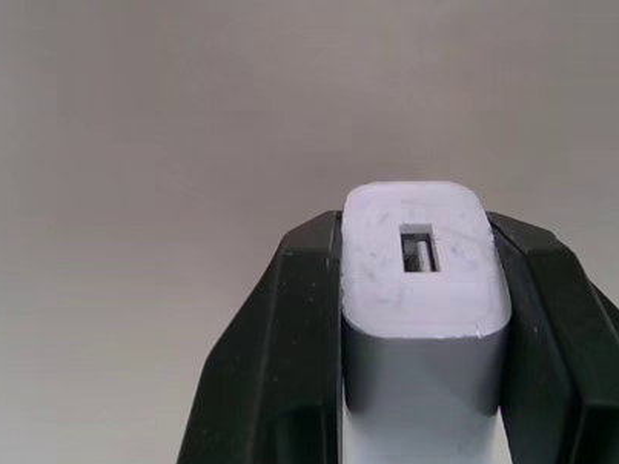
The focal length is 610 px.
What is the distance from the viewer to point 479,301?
0.243ft

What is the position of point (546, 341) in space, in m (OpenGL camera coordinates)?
(0.026, -0.012, -0.065)

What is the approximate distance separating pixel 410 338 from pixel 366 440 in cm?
2.0

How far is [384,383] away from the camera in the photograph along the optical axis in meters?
0.076

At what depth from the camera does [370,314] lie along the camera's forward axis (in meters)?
0.074

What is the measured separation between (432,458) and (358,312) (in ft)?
0.087

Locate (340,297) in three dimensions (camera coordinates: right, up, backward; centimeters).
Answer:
(0.4, -0.8, -7.4)

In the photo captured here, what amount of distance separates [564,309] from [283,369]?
0.032 m

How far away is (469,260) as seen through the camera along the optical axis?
79 millimetres

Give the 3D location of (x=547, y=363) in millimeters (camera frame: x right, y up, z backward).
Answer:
(26, -14, -65)

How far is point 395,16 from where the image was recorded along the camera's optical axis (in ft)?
0.354

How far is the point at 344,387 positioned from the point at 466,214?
29mm

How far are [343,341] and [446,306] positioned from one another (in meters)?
0.013

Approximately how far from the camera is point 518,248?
0.077m

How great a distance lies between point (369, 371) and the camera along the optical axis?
0.075 metres

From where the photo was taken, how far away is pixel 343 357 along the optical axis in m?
0.078

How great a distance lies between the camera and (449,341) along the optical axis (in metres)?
0.071
